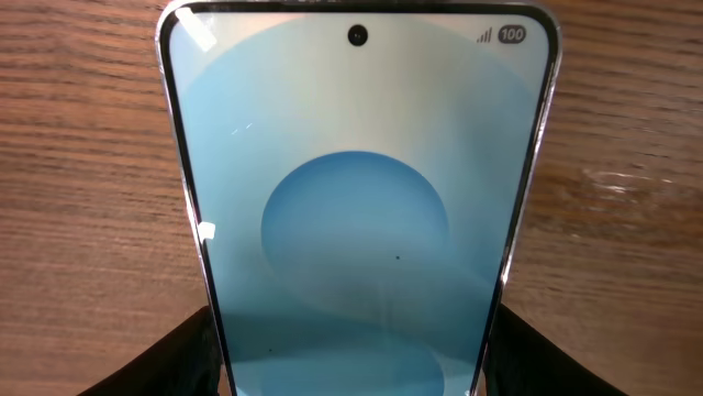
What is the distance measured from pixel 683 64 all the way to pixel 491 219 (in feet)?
0.165

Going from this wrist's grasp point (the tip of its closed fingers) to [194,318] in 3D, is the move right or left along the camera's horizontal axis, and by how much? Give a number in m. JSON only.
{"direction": "left", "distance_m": 0.035}

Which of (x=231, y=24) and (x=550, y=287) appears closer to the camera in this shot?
(x=231, y=24)

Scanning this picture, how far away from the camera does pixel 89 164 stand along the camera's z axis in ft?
0.279

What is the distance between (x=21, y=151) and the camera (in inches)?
3.30

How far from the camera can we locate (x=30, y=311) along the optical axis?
0.105 metres

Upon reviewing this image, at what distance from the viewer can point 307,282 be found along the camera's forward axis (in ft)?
0.281

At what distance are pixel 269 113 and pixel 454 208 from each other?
1.75 inches

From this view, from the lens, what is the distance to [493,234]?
0.081 meters

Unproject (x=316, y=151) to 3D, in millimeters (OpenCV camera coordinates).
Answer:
(-7, -10, 74)

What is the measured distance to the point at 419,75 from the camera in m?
0.069

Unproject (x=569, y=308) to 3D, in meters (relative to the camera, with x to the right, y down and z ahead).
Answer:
(0.062, 0.031, 0.101)

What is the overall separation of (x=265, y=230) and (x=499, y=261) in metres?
0.055

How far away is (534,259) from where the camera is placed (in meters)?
0.094

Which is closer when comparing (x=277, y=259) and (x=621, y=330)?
(x=277, y=259)

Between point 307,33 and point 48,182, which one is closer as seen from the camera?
point 307,33

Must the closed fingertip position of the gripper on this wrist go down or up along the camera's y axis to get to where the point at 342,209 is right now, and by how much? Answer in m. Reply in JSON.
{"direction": "up", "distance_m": 0.031}

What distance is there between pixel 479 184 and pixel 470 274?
2.3 centimetres

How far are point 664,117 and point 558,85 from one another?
0.026 meters

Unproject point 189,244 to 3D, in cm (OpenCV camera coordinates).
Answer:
(-4.3, 1.2, 9.4)

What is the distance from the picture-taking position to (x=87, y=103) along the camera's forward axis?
0.079 metres

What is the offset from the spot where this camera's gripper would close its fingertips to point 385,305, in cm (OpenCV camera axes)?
(0.9, -0.7, -0.7)

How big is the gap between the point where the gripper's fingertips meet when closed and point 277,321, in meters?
0.019

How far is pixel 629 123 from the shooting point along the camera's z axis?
3.11 inches
